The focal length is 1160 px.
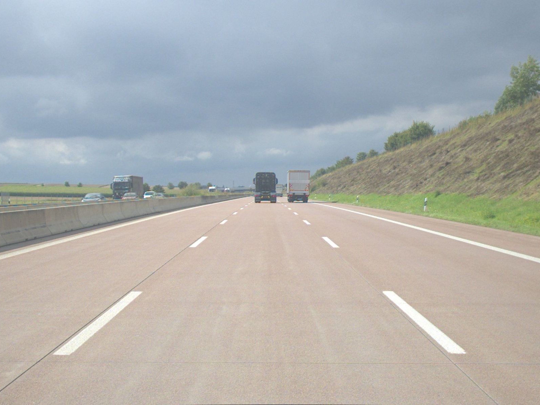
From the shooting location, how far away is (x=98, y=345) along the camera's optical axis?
11.0 m

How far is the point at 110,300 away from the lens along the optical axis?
49.5ft

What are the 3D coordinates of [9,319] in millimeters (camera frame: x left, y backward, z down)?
(2920, -12986, 1308)

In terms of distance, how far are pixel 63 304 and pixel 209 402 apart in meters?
6.73

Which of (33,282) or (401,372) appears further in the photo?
(33,282)

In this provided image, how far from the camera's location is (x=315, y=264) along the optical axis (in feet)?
72.5

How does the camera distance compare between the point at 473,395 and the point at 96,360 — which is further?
the point at 96,360

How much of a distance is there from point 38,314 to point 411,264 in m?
10.4

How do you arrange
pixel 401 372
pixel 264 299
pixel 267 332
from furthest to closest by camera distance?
1. pixel 264 299
2. pixel 267 332
3. pixel 401 372

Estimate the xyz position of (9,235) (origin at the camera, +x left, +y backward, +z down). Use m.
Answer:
(6.34, -28.22, 0.80)

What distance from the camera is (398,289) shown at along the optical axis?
16964mm

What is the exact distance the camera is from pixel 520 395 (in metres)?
8.58

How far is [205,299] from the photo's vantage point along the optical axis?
15.3 metres

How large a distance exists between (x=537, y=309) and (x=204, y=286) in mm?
5185

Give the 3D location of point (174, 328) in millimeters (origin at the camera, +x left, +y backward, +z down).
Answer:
(1009, -12278, 1327)

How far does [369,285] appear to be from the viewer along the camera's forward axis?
17.6 metres

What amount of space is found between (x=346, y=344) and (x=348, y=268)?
394 inches

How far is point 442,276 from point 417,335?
303 inches

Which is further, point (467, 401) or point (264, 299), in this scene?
point (264, 299)

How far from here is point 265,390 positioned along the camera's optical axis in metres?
8.67

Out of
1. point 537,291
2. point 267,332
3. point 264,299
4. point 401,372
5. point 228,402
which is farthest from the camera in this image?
point 537,291

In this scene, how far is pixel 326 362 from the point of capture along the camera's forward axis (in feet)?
32.9

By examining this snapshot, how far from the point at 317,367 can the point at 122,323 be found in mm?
3443
